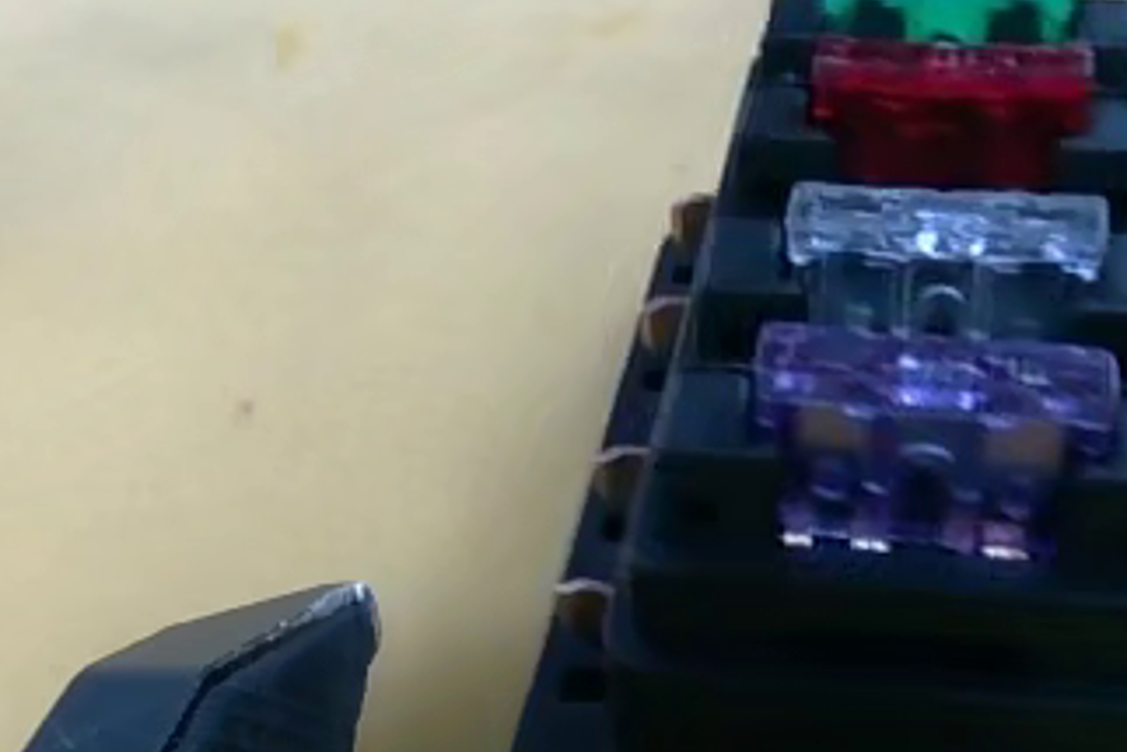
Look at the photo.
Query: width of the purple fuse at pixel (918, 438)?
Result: Just about 13 millimetres.
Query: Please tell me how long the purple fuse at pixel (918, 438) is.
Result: Estimated 20 millimetres.
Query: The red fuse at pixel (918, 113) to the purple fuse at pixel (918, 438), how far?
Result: My estimate is 45 millimetres.
